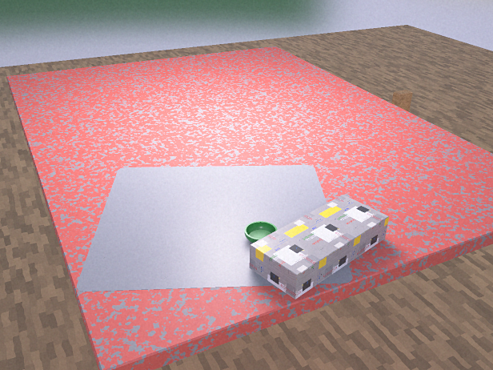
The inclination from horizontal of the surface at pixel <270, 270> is 90°.
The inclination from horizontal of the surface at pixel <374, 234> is 90°.
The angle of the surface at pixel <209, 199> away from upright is 90°.
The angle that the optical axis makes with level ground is 29°.
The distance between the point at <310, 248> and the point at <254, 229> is 13.6 cm.
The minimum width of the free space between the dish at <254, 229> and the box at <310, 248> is 1.8 cm.
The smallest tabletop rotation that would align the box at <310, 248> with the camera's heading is 47°.
